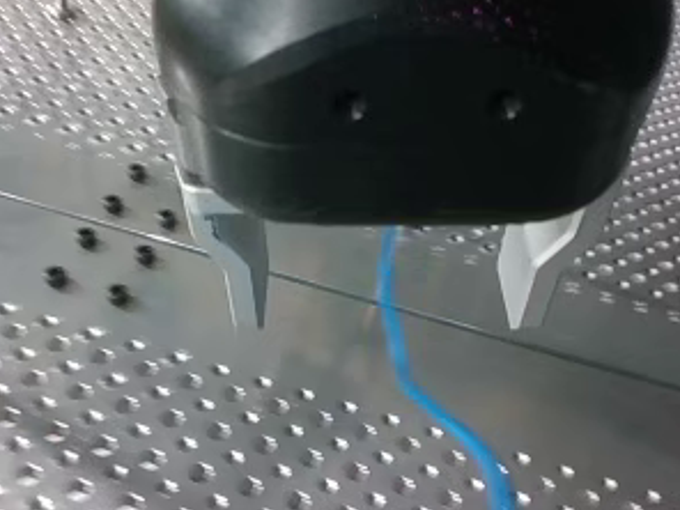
<question>Is the gap between the camera and the surface at (116, 136) smaller than 80 cm?
A: No
B: Yes</question>
<answer>B: Yes</answer>
<question>Need depth of the surface at (637, 474) from the camera.
A: 32 cm
B: 66 cm
C: 46 cm
D: 22 cm</question>
<answer>A: 32 cm</answer>
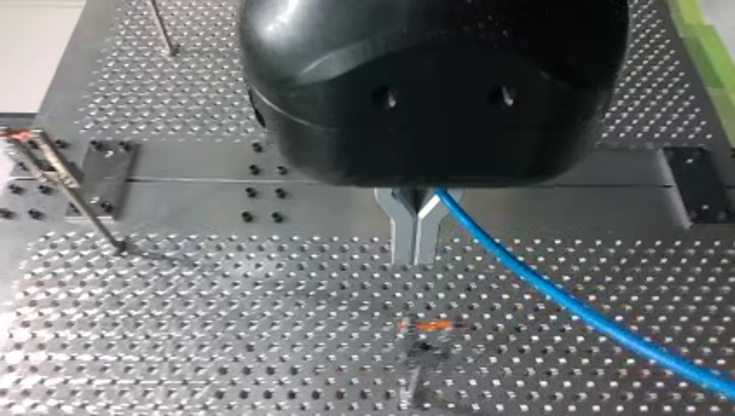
<question>Is the gap between the camera and the surface at (165, 97) smaller than 48 cm?
A: No
B: Yes</question>
<answer>A: No</answer>
<question>Need depth of the surface at (231, 115) from the camera.
A: 61 cm
B: 281 cm
C: 168 cm
D: 101 cm</question>
<answer>A: 61 cm</answer>
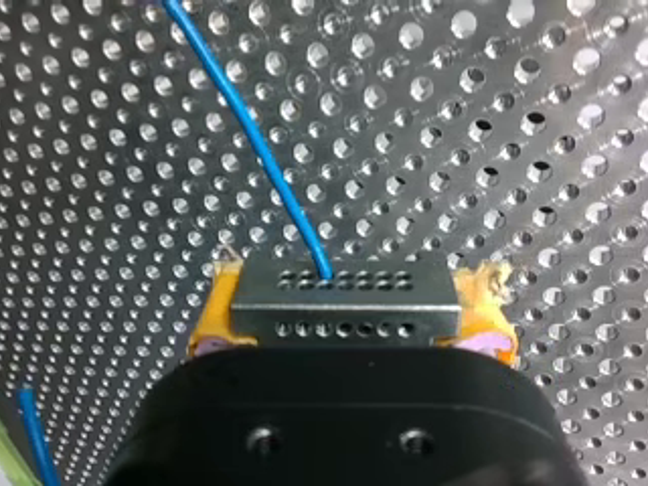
<question>Is the gap between the camera and the surface at (227, 191) smaller than 10 cm?
A: Yes
B: No</question>
<answer>B: No</answer>
<question>Need depth of the surface at (302, 65) from the camera.
A: 26 cm
B: 2 cm
C: 5 cm
D: 12 cm</question>
<answer>A: 26 cm</answer>
